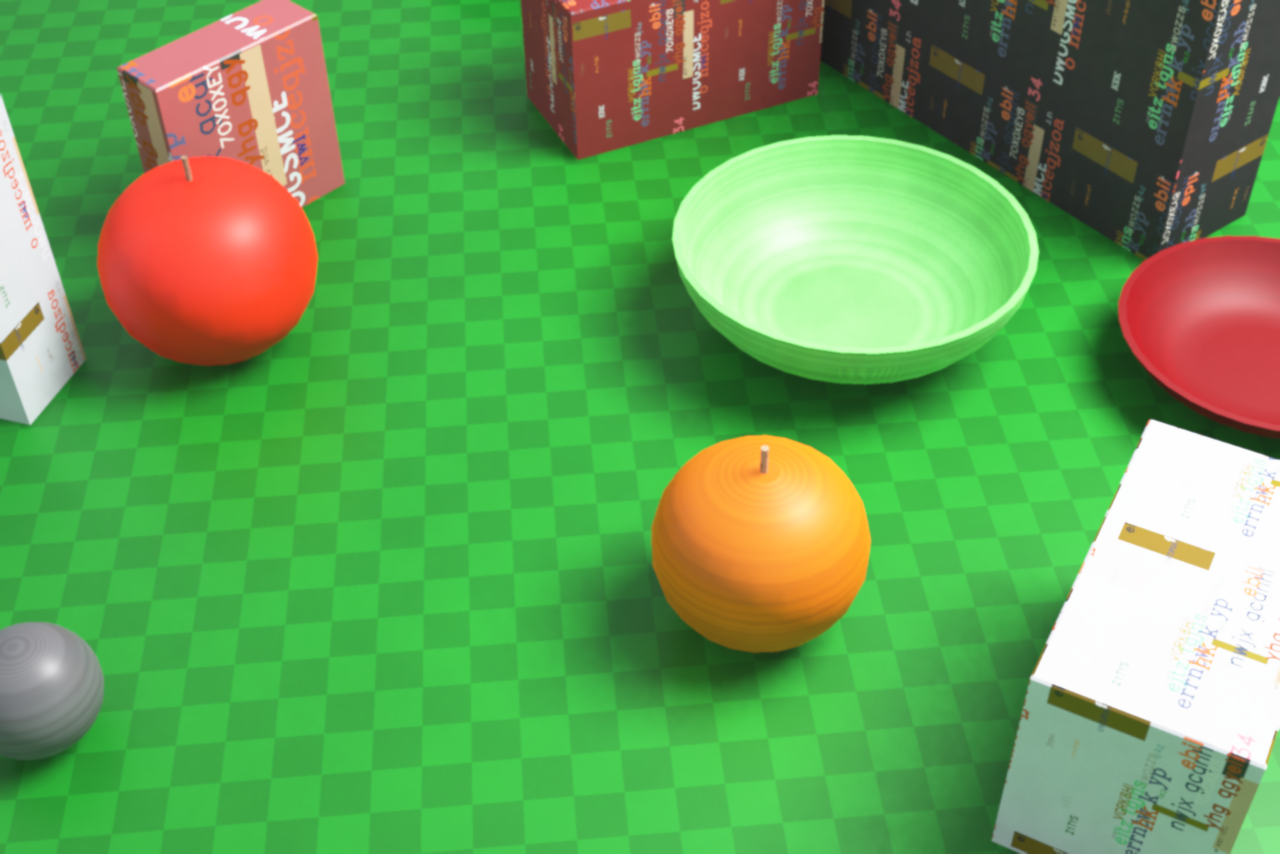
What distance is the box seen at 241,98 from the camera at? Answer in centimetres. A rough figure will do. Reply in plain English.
Relative to the camera, the box seen at 241,98 sits at a depth of 68 centimeters.

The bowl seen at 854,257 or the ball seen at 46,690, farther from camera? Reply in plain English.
Depth comparison of the bowl seen at 854,257 and the ball seen at 46,690: the farther is the bowl.

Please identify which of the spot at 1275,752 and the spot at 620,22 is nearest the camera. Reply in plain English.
Of the spot at 620,22 and the spot at 1275,752, the one nearer the lens is the spot at 1275,752.

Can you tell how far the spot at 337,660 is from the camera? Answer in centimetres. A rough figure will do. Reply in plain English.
From the viewpoint of this photo, the spot at 337,660 is 55 centimeters away.

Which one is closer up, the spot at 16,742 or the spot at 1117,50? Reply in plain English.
From the camera's viewpoint, the closer of the spot at 16,742 and the spot at 1117,50 is the spot at 16,742.

